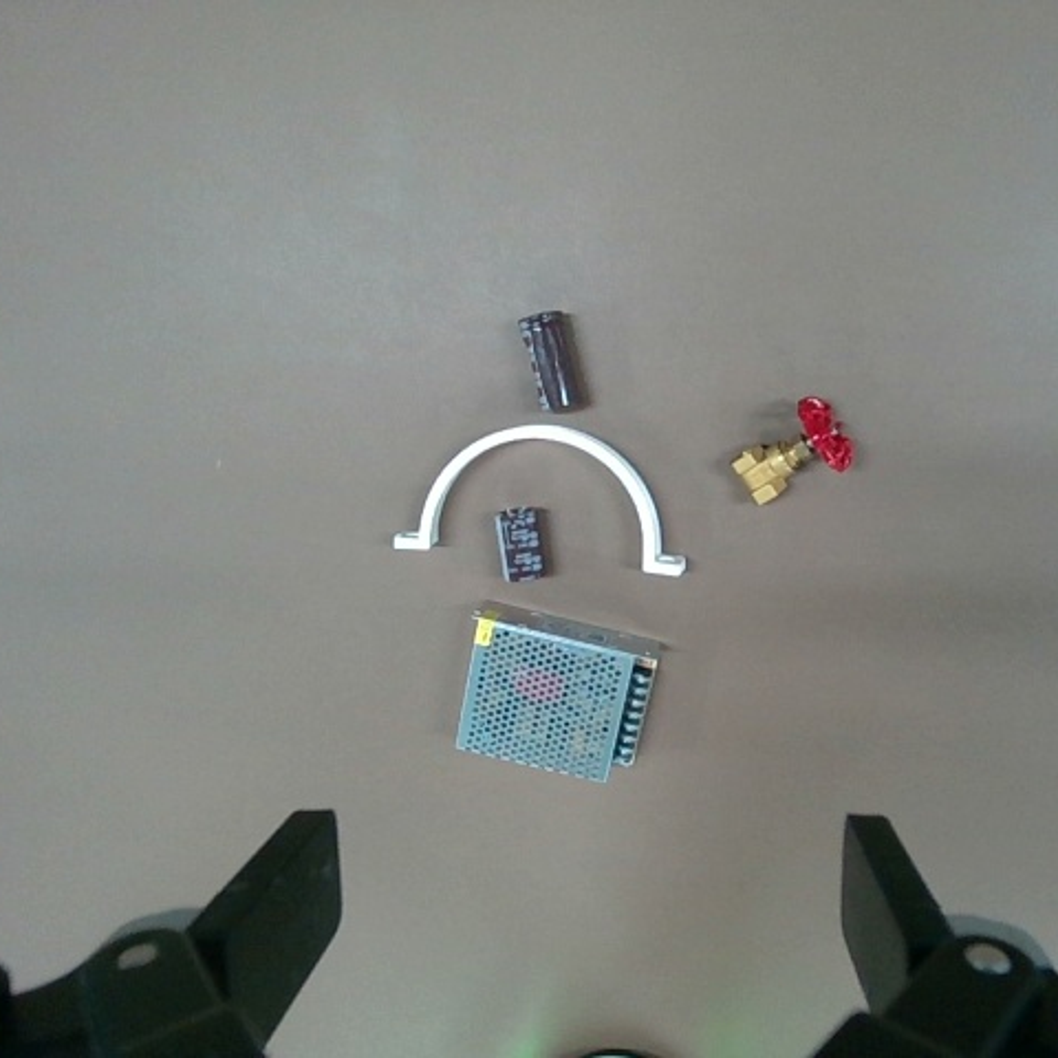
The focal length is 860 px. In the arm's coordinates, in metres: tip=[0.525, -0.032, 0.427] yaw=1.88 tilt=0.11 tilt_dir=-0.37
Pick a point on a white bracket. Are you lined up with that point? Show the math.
White bracket: at (660, 563)
Going straight down, the gripper lands at: (673, 518)
Offset right in the image ≈ -0.009 m
Offset up in the image ≈ -0.027 m
Image right, in the arm's axes = (cos(yaw), sin(yaw)) = (cos(1.88), sin(1.88)) = (-0.304, 0.953)
Image up, in the arm's axes = (-sin(yaw), cos(yaw)) = (-0.953, -0.304)
Move = offset right × image right + offset up × image up = -0.009 × (-0.304, 0.953) + (-0.027) × (-0.953, -0.304) = (0.028, 0.000) m
Target = tip + move = (0.525, -0.032) + (0.028, 0.000) = (0.553, -0.032) m
Length of the move = √(0.028² + 0.000²) = 0.028 m
Lined up (within 0.02 m)? 0.028 ≥ 0.02, so no
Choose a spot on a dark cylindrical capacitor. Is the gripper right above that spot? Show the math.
Dark cylindrical capacitor: at (545, 331)
Going straight down, the gripper lands at: (673, 518)
Offset right in the image ≈ -0.079 m
Offset up in the image ≈ 0.126 m
Image right, in the arm's axes = (cos(yaw), sin(yaw)) = (cos(1.88), sin(1.88)) = (-0.304, 0.953)
Image up, in the arm's axes = (-sin(yaw), cos(yaw)) = (-0.953, -0.304)
Move = offset right × image right + offset up × image up = -0.079 × (-0.304, 0.953) + 0.126 × (-0.953, -0.304) = (-0.096, -0.114) m
Target = tip + move = (0.525, -0.032) + (-0.096, -0.114) = (0.429, -0.146) m
Length of the move = √((-0.096)² + (-0.114)²) = 0.149 m
Lined up (within 0.02 m)? 0.149 ≥ 0.02, so no
